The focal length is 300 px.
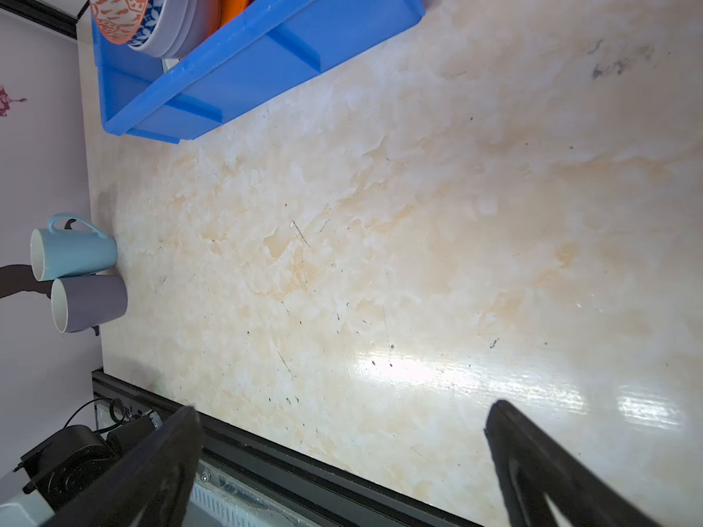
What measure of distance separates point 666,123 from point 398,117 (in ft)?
0.530

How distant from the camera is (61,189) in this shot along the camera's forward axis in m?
0.625

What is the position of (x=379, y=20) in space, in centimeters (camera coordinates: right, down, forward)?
(2.1, -17.3, 21.9)

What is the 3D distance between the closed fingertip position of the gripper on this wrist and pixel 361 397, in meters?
0.202

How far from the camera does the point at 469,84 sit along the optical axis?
0.699 feet

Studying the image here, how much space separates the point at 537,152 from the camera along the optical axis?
19.6 centimetres

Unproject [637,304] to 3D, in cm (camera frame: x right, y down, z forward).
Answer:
(16.6, 2.2, 17.8)

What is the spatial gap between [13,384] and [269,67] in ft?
2.529

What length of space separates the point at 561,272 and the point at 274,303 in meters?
0.267

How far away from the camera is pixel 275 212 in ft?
1.068

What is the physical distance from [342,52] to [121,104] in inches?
10.90

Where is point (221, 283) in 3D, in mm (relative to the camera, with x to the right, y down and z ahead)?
(-172, 25, 388)

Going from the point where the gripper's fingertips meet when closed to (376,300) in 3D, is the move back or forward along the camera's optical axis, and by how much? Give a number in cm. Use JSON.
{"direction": "forward", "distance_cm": 17.1}

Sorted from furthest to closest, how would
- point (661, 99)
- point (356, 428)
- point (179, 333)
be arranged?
point (179, 333) → point (356, 428) → point (661, 99)

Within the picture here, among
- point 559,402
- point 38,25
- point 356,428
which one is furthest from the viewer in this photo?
point 38,25

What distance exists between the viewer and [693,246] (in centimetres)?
16.3

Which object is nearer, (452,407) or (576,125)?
(576,125)

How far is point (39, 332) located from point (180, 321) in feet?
1.364

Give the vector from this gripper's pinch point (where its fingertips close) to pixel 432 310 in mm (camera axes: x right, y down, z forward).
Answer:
(68, -12, 145)

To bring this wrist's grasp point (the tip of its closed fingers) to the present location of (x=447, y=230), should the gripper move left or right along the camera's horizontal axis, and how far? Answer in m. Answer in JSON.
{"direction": "right", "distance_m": 0.077}

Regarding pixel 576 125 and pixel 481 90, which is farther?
pixel 481 90

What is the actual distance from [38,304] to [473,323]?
0.828 meters

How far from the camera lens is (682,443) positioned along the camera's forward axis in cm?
17.4

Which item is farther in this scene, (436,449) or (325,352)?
(325,352)

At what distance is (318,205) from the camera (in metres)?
0.294

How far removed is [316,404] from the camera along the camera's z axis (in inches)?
12.42

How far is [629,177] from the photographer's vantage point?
6.85 inches
